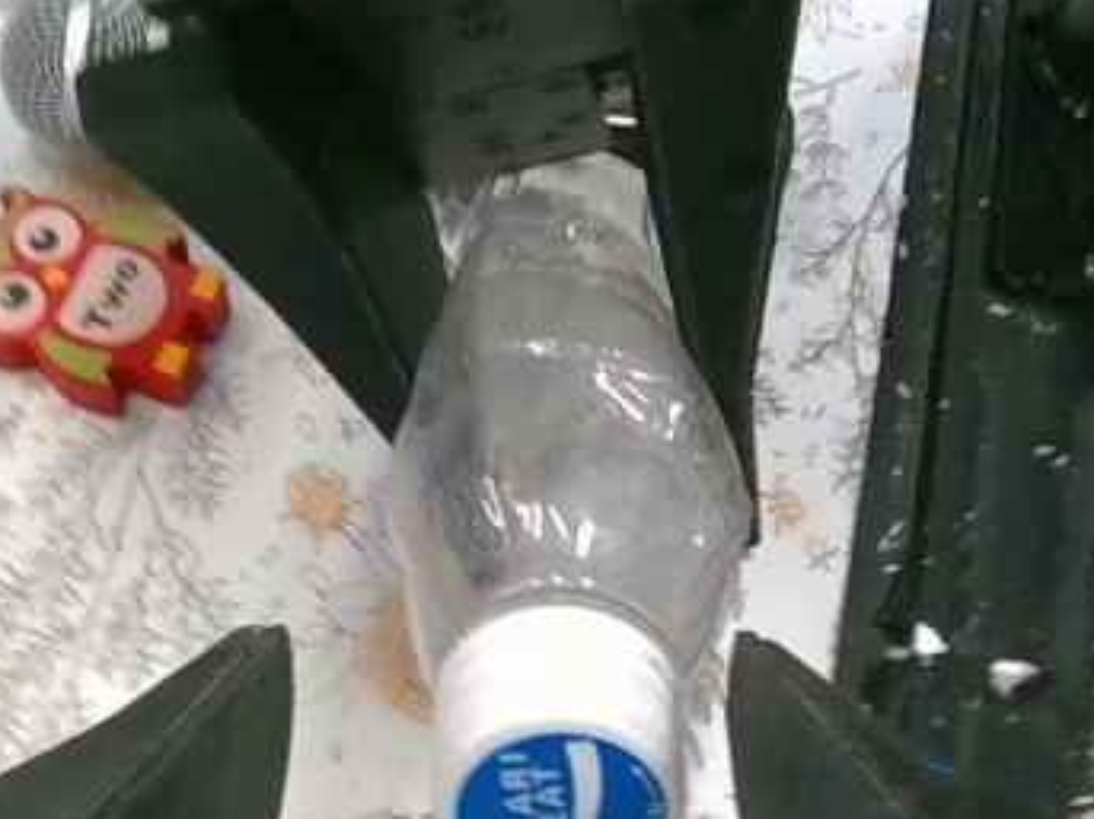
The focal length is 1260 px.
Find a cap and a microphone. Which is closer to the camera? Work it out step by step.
Cap: pixel (556, 699), depth ≈ 14.0 cm
Microphone: pixel (59, 36), depth ≈ 33.9 cm
Comparison: 14.0 < 33.9
Closer to the camera: cap
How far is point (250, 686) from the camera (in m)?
0.127
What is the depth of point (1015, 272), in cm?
40.7
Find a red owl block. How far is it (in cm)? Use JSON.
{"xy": [87, 301], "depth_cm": 34.3}
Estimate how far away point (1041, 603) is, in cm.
37.4
